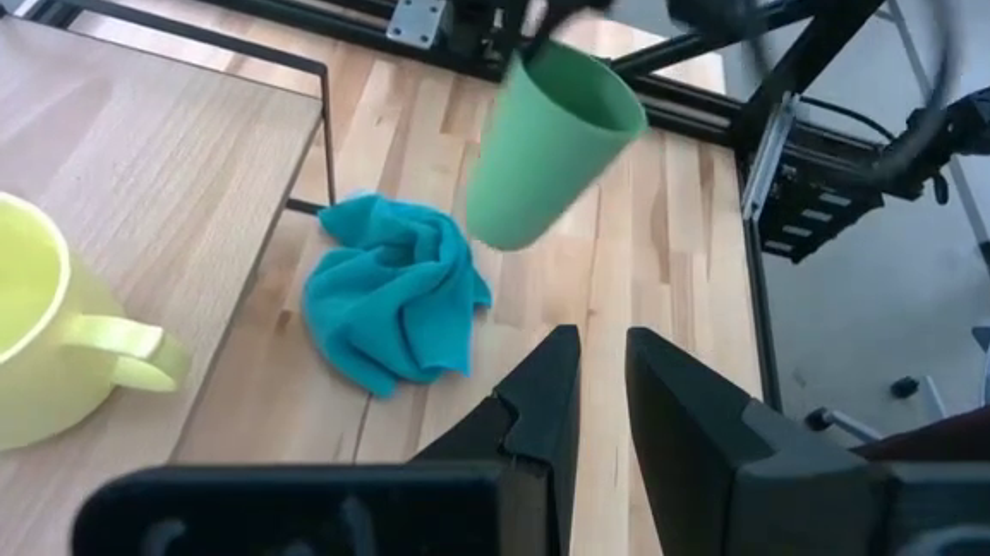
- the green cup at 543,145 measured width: 70mm.
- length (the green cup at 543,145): 127mm.
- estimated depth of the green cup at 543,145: 306mm.
